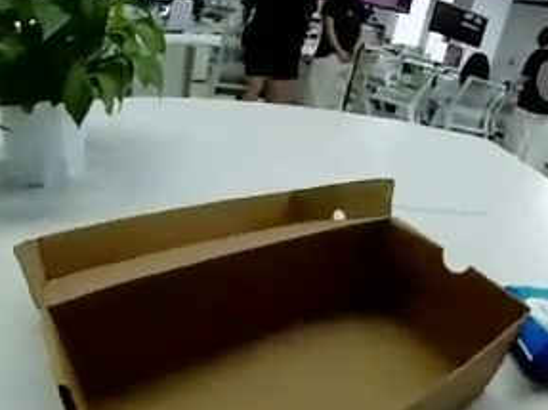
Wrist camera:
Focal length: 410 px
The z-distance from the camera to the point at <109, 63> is 520 mm.
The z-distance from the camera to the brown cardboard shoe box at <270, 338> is 319 mm.
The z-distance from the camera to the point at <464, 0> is 5752 mm.
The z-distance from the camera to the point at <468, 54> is 3686 mm.
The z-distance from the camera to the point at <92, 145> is 697 mm.
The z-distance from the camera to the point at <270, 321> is 322 mm.
